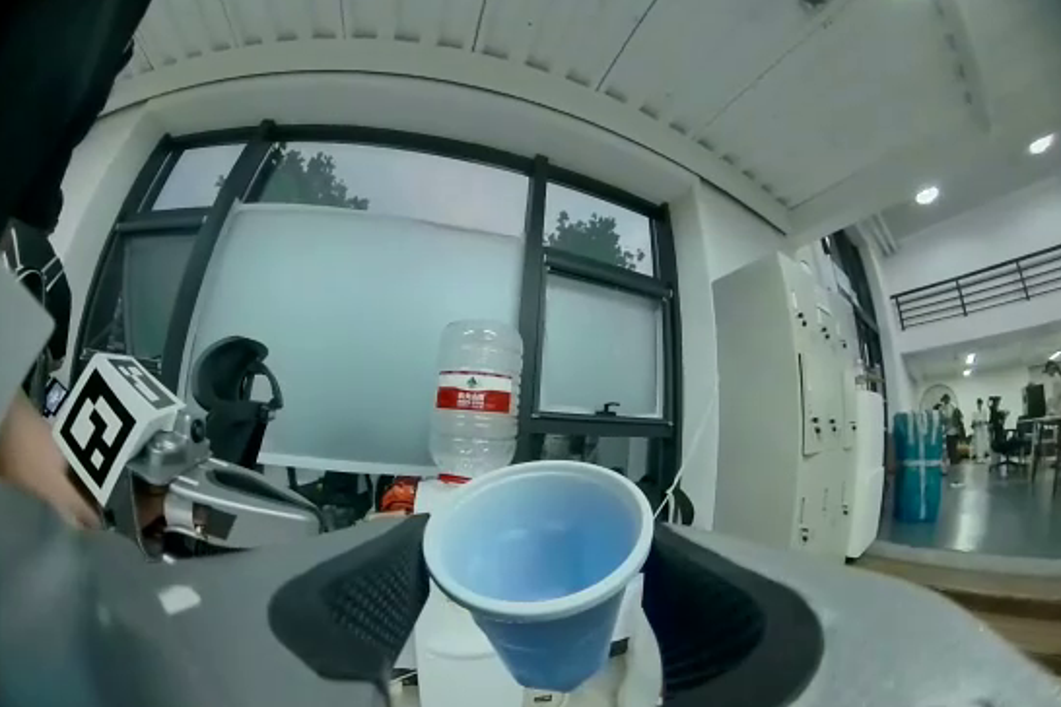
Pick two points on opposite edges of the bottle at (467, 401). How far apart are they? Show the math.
Real size ≈ 20.1 cm
Edge pixels: (436, 399), (516, 405)
Apparent size = sqrt((516 - 436)^2 + (405 - 399)^2) = 80 px
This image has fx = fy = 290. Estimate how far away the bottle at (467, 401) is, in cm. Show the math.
Distance from the camera = focal length * real size / apparent size = 290 * 20.1 / 80 = 72.9 cm
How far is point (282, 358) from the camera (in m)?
1.021
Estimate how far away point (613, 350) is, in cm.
148.8
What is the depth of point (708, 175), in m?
1.473
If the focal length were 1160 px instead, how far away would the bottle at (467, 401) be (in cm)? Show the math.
Distance from the camera = focal length * real size / apparent size = 1160 * 20.1 / 80 = 291.4 cm
